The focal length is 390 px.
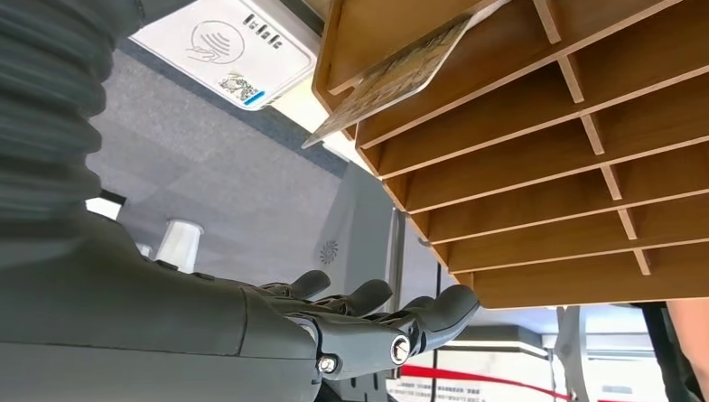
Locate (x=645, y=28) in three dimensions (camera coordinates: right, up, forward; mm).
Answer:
(108, 64, 144)

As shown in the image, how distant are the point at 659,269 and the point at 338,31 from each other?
204 millimetres

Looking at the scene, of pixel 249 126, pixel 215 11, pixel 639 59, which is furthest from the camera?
pixel 249 126

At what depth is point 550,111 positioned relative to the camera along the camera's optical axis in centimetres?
15.6

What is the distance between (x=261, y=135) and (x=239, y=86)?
1.511 meters

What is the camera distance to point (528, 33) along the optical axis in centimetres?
15.1

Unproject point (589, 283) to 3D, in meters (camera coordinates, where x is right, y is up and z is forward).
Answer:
(0.128, -0.045, 0.208)

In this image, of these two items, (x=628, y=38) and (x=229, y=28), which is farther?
(x=229, y=28)

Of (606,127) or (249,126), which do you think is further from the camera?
(249,126)

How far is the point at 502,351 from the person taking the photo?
4124mm

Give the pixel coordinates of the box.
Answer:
(555, 125)

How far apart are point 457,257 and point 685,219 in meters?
0.112

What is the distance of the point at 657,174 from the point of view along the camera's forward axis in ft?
0.531

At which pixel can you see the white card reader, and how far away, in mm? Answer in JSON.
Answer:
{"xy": [219, 35], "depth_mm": 215}

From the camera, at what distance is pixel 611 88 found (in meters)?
0.142

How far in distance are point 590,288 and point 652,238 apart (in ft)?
0.152

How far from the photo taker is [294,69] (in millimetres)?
232

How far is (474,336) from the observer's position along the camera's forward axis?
165.64 inches

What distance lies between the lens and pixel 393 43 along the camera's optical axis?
0.174 m
